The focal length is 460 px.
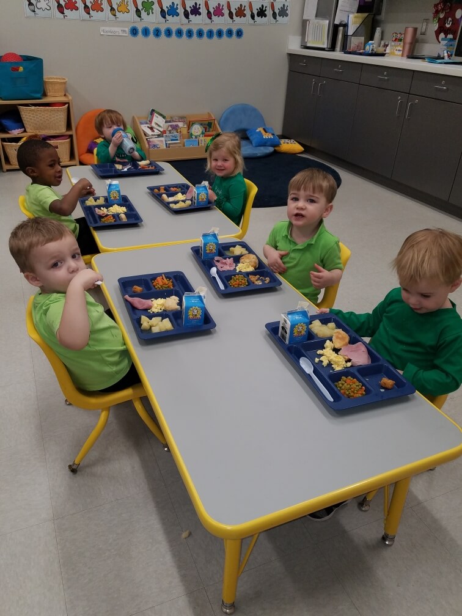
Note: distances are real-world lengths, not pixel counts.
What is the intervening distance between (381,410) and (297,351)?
248mm

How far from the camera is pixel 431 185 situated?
12.7ft

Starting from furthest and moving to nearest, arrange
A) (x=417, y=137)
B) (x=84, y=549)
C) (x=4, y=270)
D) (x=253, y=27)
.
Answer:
(x=253, y=27)
(x=417, y=137)
(x=4, y=270)
(x=84, y=549)

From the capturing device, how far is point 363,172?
4.72 m

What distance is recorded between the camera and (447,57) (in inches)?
153

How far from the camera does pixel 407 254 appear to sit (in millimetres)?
1175

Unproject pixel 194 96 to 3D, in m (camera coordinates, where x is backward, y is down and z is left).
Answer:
(-5.13, -2.35, 0.40)

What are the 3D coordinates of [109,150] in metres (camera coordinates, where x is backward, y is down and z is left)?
(-2.75, -0.94, 0.72)

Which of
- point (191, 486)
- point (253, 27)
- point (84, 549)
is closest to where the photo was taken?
point (191, 486)

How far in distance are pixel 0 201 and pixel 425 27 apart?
4133 mm

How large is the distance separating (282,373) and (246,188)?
141 centimetres

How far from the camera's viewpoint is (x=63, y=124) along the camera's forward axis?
4344 millimetres

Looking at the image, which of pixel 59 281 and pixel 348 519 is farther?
pixel 348 519

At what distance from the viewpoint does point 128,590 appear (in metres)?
1.25

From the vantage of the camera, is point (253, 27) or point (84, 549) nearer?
point (84, 549)

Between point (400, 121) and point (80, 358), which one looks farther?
point (400, 121)

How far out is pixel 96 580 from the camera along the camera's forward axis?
1266 millimetres

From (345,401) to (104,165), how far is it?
81.4 inches

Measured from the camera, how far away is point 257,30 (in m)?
5.05

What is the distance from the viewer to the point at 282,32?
5.17 m

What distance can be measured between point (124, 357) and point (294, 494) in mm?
733

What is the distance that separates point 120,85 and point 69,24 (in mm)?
673

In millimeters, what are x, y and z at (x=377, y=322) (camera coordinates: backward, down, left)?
(-1413, 44, -449)
